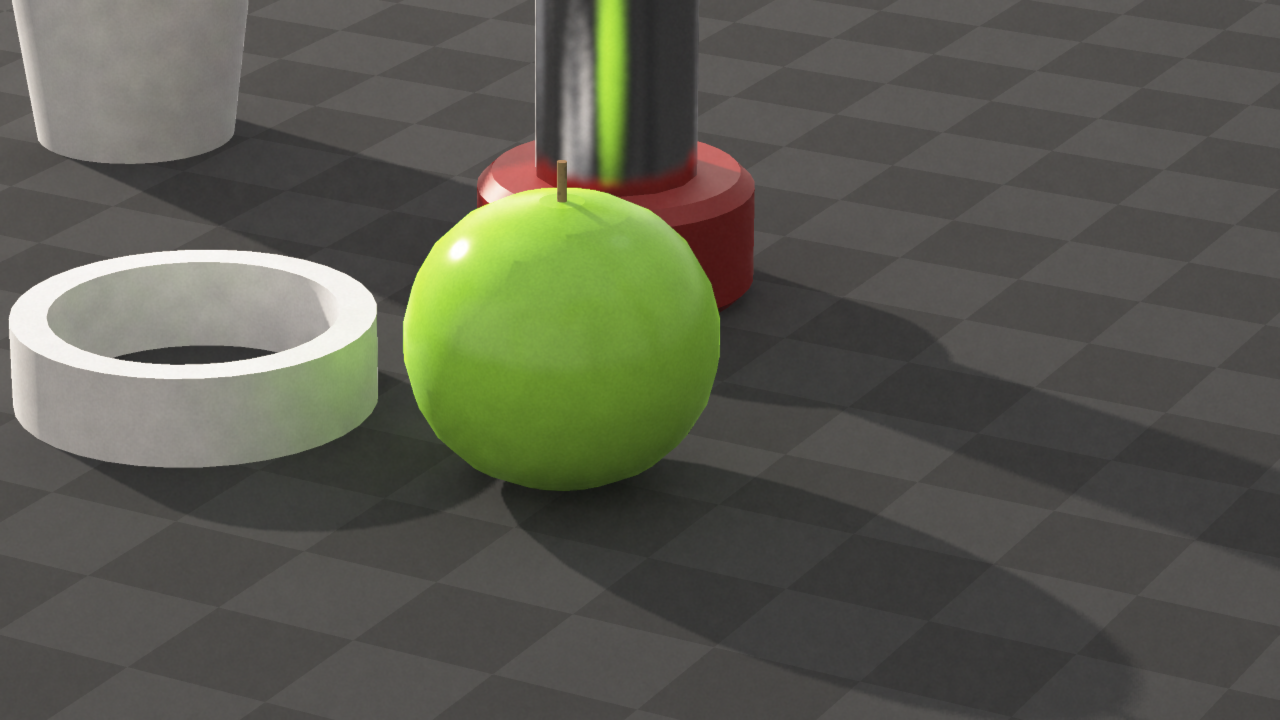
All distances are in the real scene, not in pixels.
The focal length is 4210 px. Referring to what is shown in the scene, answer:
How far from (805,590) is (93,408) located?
0.634 feet

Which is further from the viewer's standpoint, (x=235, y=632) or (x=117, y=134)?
(x=117, y=134)

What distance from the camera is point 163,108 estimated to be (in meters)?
1.27

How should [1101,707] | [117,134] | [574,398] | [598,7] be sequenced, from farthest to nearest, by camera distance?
[117,134] > [598,7] > [574,398] > [1101,707]

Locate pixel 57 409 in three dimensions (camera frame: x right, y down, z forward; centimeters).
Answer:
(-14.8, 1.3, 106.6)

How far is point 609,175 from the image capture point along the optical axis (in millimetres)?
1147

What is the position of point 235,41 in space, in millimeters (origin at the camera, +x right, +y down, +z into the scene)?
(-124, -97, 1287)

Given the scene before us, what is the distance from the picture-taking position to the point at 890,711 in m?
0.93

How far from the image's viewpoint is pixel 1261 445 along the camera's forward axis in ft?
3.54

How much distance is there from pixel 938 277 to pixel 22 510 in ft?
0.95

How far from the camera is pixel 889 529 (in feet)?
3.37

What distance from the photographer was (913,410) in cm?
109.8

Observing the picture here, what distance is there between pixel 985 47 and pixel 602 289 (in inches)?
16.52

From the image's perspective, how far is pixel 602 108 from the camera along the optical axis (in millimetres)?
1140

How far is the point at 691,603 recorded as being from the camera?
3.231 feet

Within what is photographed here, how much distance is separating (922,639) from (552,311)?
121 millimetres

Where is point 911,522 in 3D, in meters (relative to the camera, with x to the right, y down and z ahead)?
(0.066, 0.040, 1.030)

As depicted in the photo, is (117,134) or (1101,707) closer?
(1101,707)

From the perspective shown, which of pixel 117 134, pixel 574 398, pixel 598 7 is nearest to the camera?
pixel 574 398

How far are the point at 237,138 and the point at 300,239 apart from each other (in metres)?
0.10

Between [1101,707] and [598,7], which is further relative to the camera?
[598,7]

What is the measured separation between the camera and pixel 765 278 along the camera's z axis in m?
1.19

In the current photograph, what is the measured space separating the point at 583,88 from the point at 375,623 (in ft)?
0.72
